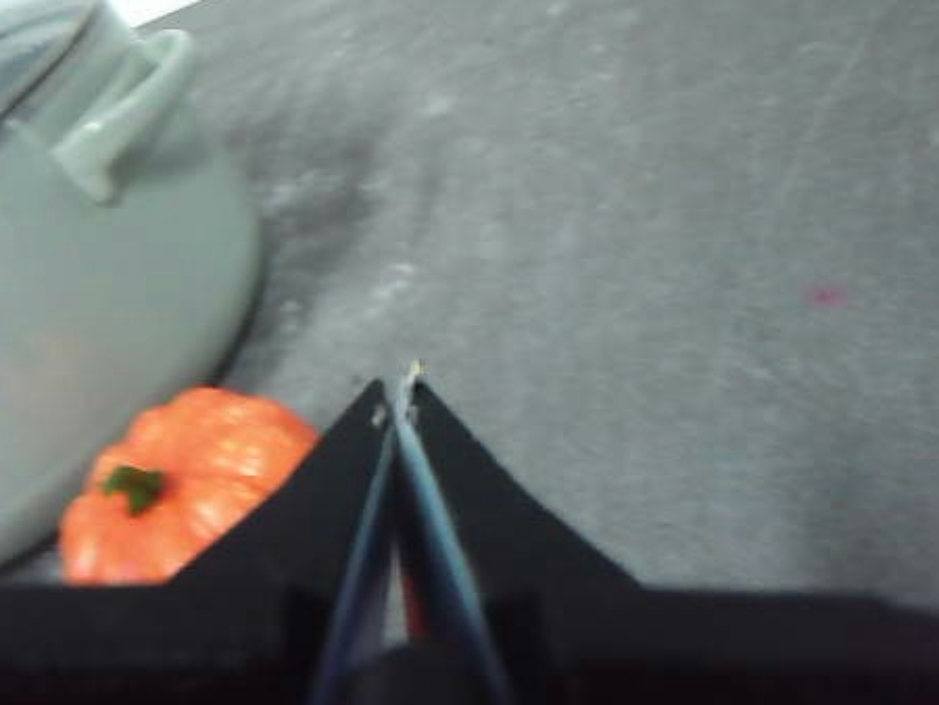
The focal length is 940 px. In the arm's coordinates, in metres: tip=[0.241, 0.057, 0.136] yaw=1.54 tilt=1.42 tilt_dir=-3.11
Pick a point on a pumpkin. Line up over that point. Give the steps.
Pumpkin: pixel (176, 487)
Where the gripper would land: below the picture
Gap right in the picture ≈ -0.099 m
Gap up in the picture ≈ 0.086 m
Picture right, in the arm's axes = (cos(yaw), sin(yaw)) = (cos(1.54), sin(1.54)) = (0.031, 1.000)
Picture up, in the arm's axes = (-sin(yaw), cos(yaw)) = (-1.000, 0.031)
Move = gap right × picture right + gap up × picture up = -0.099 × (0.031, 1.000) + 0.086 × (-1.000, 0.031) = (-0.089, -0.096) m
New position = tip + move = (0.241, 0.057) + (-0.089, -0.096) = (0.152, -0.039) m
Distance to move = √((-0.089)² + (-0.096)²) = 0.131 m
Lined up already (within 0.02 m)? 0.131 ≥ 0.02, so no
